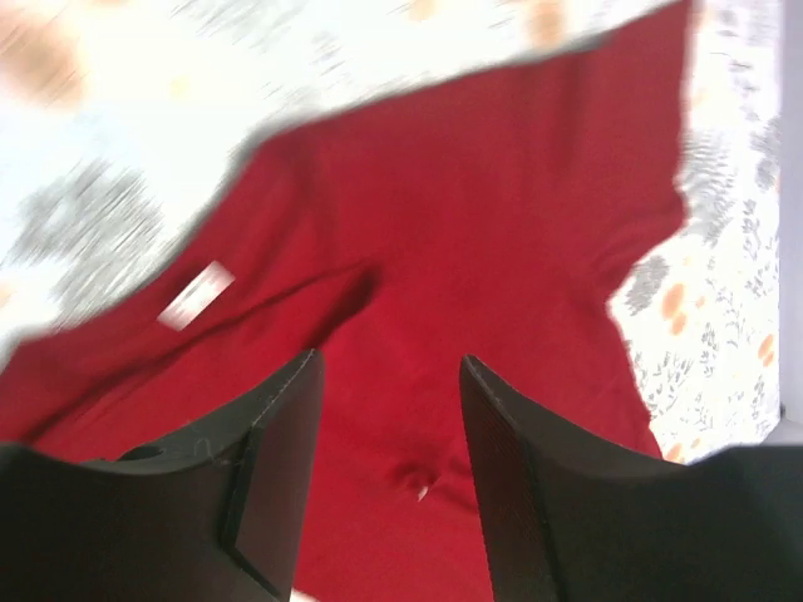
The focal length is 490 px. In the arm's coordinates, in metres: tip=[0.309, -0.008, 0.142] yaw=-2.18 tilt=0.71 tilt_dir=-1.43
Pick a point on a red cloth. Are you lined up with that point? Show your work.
Red cloth: at (410, 232)
Where the gripper would land if lowered straight down: (256, 254)
Gap right in the picture ≈ 0.091 m
Gap up in the picture ≈ -0.001 m
Picture right, in the arm's axes = (cos(yaw), sin(yaw)) = (cos(-2.18), sin(-2.18)) = (-0.572, -0.820)
Picture up, in the arm's axes = (-sin(yaw), cos(yaw)) = (0.820, -0.572)
Move = gap right * picture right + gap up * picture up = 0.091 * (-0.572, -0.820) + (-0.001) * (0.820, -0.572) = (-0.053, -0.074) m
Goal = tip + move = (0.309, -0.008) + (-0.053, -0.074) = (0.256, -0.082) m
Length of the move = sqrt((-0.053)^2 + (-0.074)^2) = 0.091 m
Lined up (within 0.02 m)? 0.091 >= 0.02, so no
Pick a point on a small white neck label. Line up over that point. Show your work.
Small white neck label: at (213, 281)
Where the gripper would land if lowered straight down: (256, 254)
Gap right in the picture ≈ -0.023 m
Gap up in the picture ≈ -0.011 m
Picture right, in the arm's axes = (cos(yaw), sin(yaw)) = (cos(-2.18), sin(-2.18)) = (-0.572, -0.820)
Picture up, in the arm's axes = (-sin(yaw), cos(yaw)) = (0.820, -0.572)
Move = gap right * picture right + gap up * picture up = -0.023 * (-0.572, -0.820) + (-0.011) * (0.820, -0.572) = (0.004, 0.025) m
Goal = tip + move = (0.309, -0.008) + (0.004, 0.025) = (0.313, 0.017) m
Length of the move = sqrt(0.004^2 + 0.025^2) = 0.025 m
Lined up already (within 0.02 m)? 0.025 >= 0.02, so no
